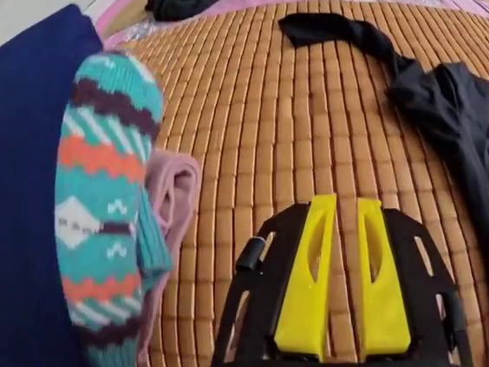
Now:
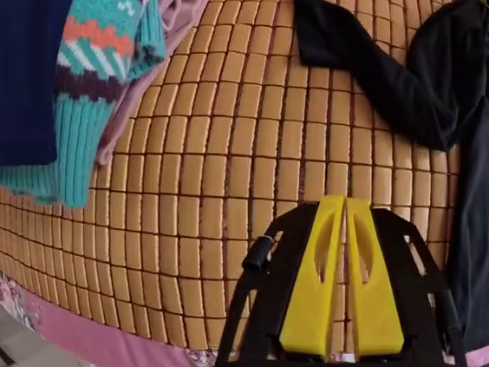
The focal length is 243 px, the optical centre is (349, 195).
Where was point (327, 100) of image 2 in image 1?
[345, 282]
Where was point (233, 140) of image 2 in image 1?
hidden
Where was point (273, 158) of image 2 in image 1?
hidden
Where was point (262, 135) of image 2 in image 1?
hidden
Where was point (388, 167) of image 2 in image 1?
hidden
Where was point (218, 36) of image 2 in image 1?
[220, 224]
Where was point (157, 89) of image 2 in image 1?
[175, 286]
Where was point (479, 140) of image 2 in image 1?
out of view
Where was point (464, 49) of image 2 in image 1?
[474, 170]
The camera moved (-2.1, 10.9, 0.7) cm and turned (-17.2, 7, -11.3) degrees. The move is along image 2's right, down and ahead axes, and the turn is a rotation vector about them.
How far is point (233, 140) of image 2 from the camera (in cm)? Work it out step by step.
In image 1: hidden, so can't triangulate
Depth ≈ 21.9 cm
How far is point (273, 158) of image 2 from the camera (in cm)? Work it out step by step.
In image 1: hidden, so can't triangulate
Depth ≈ 22.7 cm
